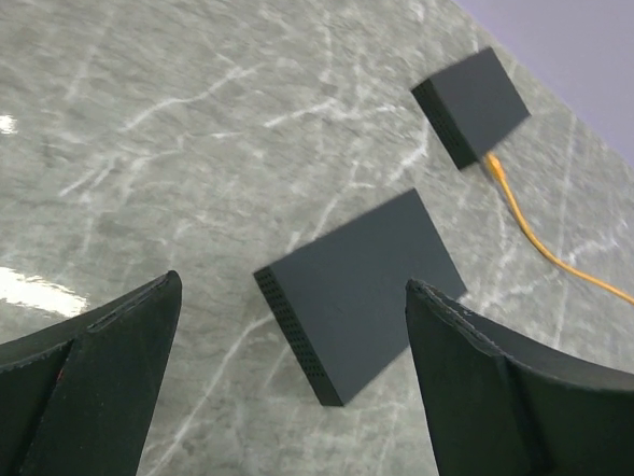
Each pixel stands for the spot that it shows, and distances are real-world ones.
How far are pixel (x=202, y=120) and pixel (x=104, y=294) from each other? ~13.4 cm.
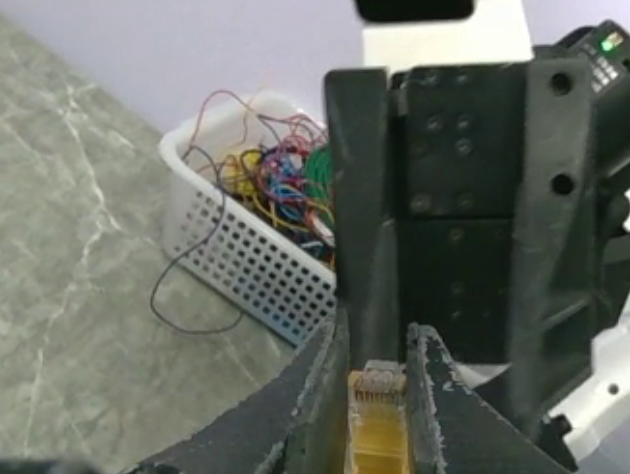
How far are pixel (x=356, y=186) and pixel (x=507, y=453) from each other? ~15.7 cm.
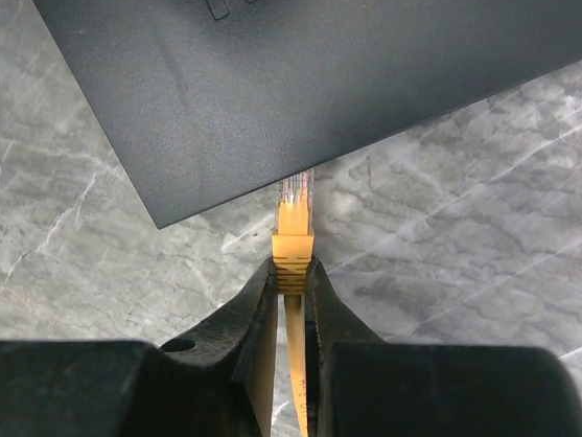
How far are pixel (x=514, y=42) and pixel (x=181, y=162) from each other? ~9.9 cm.
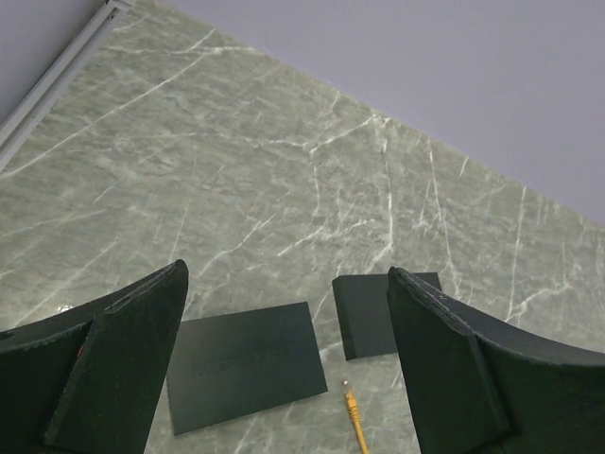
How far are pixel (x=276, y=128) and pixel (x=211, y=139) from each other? ~10.4 cm.
